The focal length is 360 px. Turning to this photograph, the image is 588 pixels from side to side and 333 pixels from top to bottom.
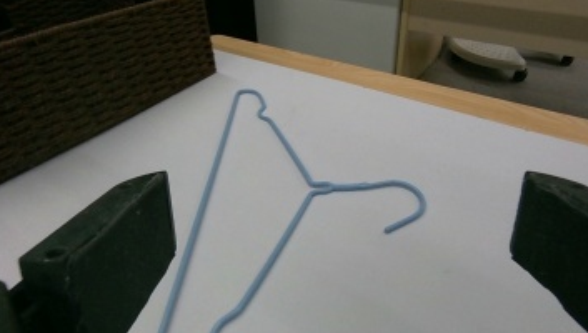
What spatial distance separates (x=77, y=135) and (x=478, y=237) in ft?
1.369

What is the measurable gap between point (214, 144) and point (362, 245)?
206mm

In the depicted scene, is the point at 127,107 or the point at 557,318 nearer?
the point at 557,318

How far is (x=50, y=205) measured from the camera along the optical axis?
346 mm

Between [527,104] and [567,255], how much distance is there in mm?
1732

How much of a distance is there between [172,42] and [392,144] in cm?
30.9

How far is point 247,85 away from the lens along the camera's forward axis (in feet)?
1.672

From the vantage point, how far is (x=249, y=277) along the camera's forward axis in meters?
0.268

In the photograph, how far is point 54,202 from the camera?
0.349m

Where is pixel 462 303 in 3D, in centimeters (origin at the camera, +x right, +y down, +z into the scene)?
(11.2, 9.2, 23.7)

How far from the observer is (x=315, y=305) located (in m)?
0.246

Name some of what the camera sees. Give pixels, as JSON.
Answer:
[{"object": "hanger", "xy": [290, 212]}]

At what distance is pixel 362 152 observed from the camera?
1.220ft

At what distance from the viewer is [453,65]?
6.010ft

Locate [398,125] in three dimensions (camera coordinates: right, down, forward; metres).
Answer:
(0.119, -0.046, 0.404)

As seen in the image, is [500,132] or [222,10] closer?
[500,132]

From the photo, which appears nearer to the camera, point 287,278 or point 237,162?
point 287,278

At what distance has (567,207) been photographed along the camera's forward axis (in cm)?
7.2
